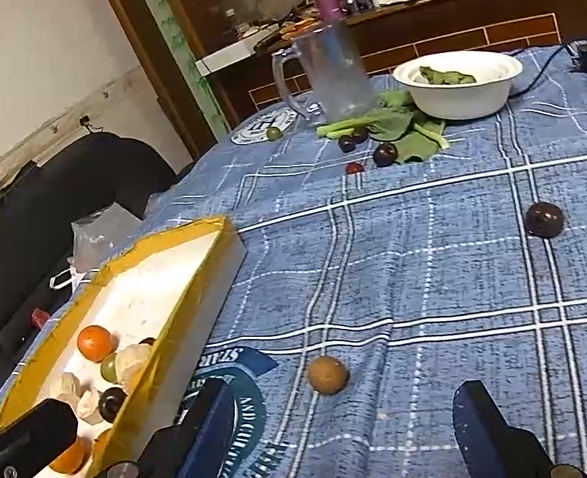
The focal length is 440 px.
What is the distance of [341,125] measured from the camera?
22.34 inches

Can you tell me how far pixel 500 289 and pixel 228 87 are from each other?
1.366 metres

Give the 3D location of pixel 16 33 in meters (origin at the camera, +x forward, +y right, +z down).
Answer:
(1.267, -1.044, -0.773)

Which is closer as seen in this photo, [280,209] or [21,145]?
[280,209]

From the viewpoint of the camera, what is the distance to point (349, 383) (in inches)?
9.33

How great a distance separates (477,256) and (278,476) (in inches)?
7.52

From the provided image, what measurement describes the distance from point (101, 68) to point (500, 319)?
1.817 meters

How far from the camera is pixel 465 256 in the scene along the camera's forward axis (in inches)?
11.25

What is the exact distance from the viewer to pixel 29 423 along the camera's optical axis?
0.118 meters

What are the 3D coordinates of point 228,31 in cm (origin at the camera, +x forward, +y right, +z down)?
(147.0, -25.0, -75.7)

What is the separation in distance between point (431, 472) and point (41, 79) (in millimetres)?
1723

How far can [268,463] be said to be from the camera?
0.690 ft

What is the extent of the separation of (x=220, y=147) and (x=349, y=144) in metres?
0.305

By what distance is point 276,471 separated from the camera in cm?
20.4

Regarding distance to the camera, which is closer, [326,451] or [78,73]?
[326,451]

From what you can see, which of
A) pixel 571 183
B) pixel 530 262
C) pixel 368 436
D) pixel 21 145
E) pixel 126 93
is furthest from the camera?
pixel 126 93

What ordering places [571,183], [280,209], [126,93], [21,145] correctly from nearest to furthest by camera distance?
[571,183] < [280,209] < [21,145] < [126,93]

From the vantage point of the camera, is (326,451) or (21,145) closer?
(326,451)

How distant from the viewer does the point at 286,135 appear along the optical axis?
672 millimetres

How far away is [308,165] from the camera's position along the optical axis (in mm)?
534

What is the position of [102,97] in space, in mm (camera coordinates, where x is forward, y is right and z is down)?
(1601, -783, -575)

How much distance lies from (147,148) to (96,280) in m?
1.156

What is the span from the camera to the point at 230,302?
363 millimetres
